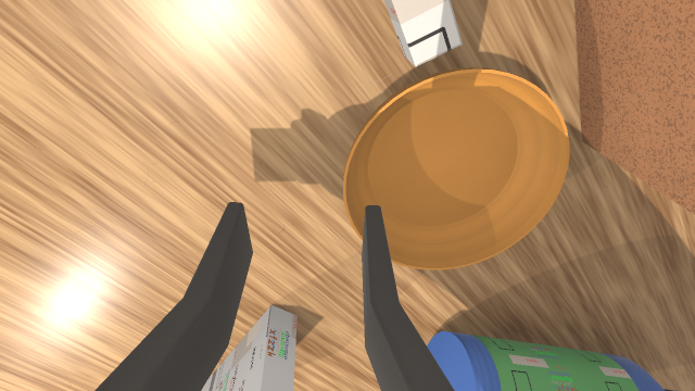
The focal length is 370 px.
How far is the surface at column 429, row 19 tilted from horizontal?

~0 degrees

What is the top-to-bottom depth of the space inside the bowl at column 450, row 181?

~18mm

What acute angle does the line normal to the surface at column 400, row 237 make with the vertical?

~48 degrees

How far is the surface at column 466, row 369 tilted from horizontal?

~89 degrees

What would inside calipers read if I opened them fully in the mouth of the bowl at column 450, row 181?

~91mm

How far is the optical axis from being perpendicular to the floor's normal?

~58 degrees

